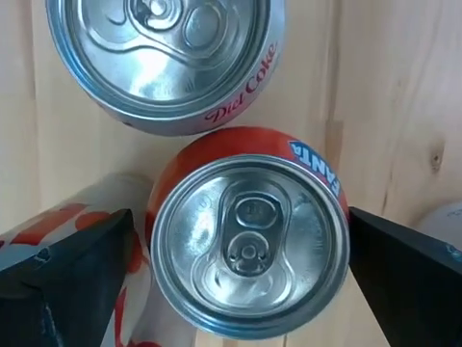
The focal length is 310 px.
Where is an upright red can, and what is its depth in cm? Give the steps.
Position in the image: (246, 236)
Opposite edges: (148, 237), (347, 228)
Size in pixels = sqrt((347 - 148)^2 + (237 - 228)^2) = 199 px
Actual size: about 5.9 cm
Depth = focal length * actual size / size in pixels = 310 * 5.9 / 199 = 9.2 cm
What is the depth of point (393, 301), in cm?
8.5
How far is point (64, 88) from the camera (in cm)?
20.0
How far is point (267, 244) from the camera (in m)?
0.094
